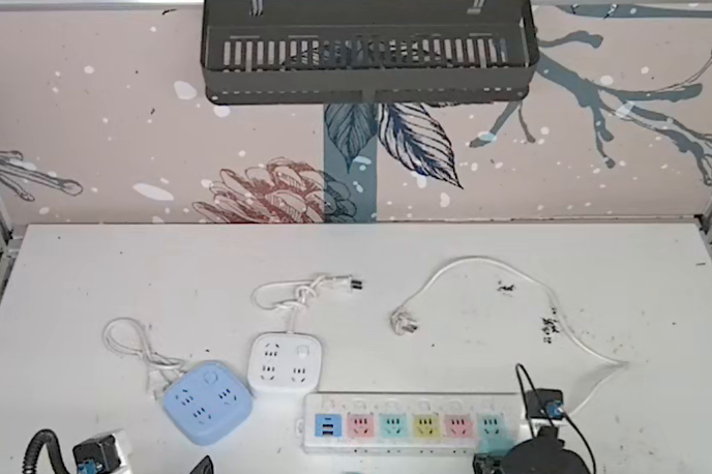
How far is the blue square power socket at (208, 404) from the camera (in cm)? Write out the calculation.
Edges: (179, 432), (236, 375)
True size ~ 10.4 cm
Apparent size = sqrt((236 - 179)**2 + (432 - 375)**2) = 81 px
Focal length ~ 750 px
Distance = focal length * true size / apparent size = 750 * 10.4 / 81 = 96.3 cm
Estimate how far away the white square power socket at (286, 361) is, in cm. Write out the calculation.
Edges: (248, 361), (324, 361)
True size ~ 10.4 cm
Apparent size = 324 - 248 = 76 px
Distance = focal length * true size / apparent size = 750 * 10.4 / 76 = 102.6 cm
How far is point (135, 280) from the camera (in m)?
1.169
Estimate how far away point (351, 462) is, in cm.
96.2
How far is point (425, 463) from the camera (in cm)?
96.5
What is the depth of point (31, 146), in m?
1.165
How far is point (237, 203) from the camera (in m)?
1.245
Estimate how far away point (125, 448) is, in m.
0.702
